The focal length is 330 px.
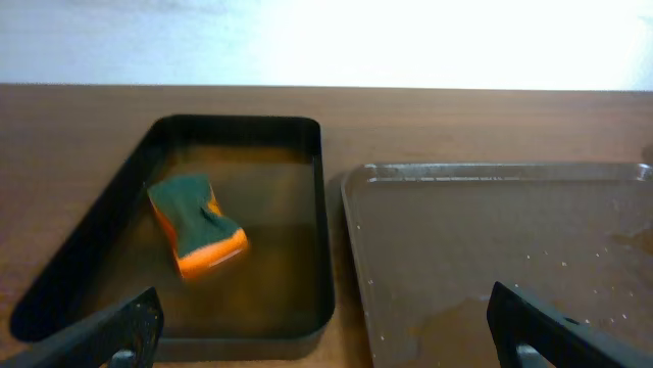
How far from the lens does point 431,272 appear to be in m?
0.28

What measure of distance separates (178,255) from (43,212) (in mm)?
171

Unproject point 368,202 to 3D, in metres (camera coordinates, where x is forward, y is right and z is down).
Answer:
(0.345, 0.043, 0.018)

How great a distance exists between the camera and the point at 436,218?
332mm

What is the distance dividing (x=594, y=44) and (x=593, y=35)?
1.8 centimetres

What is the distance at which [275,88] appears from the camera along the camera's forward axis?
0.58 m

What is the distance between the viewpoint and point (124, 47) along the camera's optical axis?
518 mm

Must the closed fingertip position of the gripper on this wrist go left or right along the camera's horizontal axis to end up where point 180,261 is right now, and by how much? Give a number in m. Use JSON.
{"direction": "left", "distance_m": 0.109}

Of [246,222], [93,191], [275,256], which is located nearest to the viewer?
[275,256]

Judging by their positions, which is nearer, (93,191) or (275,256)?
(275,256)

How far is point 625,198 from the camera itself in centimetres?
37.9

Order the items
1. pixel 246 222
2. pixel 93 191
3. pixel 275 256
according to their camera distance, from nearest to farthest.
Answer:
1. pixel 275 256
2. pixel 246 222
3. pixel 93 191

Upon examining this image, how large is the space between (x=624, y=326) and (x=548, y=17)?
519 mm

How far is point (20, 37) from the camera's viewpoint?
0.49m

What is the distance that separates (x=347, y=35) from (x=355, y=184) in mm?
299

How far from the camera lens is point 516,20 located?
55.3cm

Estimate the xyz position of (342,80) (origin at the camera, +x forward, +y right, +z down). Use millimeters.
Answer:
(589, 26, -186)

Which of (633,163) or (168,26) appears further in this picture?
(168,26)

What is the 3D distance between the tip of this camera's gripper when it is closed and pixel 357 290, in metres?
0.17

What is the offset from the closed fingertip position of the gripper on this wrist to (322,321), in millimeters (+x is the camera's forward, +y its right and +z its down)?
(138, -2, 62)

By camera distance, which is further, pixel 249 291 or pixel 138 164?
pixel 138 164

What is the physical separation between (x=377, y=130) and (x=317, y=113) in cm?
9.5

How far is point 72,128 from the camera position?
436 millimetres

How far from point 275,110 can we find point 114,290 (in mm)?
335

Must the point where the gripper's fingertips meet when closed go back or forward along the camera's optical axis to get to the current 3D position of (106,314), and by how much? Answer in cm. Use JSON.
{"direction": "back", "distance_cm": 2.1}

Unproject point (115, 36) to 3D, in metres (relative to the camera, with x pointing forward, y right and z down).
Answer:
(0.507, -0.328, -0.230)

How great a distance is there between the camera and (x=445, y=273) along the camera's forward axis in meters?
0.28
